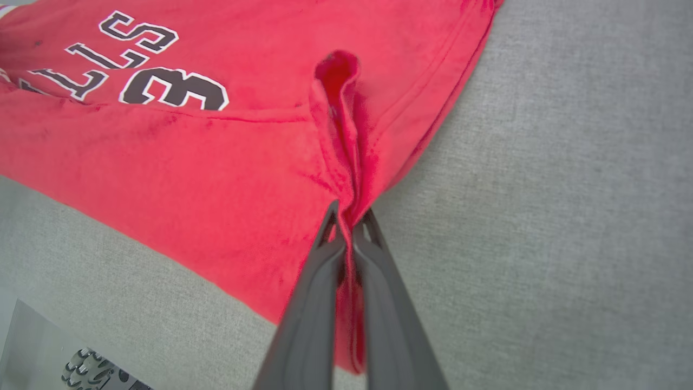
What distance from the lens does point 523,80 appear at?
0.492 feet

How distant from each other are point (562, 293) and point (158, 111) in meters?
0.280

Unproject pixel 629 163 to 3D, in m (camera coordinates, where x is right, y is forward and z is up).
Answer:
(0.148, 0.132, 0.015)

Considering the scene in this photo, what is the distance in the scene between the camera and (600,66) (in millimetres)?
143

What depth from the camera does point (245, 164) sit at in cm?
17.8

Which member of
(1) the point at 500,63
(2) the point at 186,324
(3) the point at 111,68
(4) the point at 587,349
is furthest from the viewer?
(3) the point at 111,68

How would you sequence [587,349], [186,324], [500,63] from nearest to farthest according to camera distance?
[587,349] < [500,63] < [186,324]

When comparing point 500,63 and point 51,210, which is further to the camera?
point 51,210

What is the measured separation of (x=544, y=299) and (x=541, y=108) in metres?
0.103

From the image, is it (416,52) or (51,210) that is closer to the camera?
(416,52)

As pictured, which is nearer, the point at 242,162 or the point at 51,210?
the point at 242,162

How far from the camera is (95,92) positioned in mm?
207

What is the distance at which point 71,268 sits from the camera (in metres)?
0.221

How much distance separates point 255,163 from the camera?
176 millimetres

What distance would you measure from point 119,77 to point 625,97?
1.136 feet

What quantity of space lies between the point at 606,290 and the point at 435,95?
0.136m

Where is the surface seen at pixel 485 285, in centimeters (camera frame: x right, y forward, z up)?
(7.5, 14.1, -5.0)

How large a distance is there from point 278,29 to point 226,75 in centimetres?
5.0

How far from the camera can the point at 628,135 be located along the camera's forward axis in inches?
5.27

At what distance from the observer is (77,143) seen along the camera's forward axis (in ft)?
0.664

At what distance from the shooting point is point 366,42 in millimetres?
169

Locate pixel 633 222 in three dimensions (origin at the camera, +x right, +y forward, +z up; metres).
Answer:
(0.147, 0.128, -0.015)

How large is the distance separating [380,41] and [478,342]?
7.27 inches
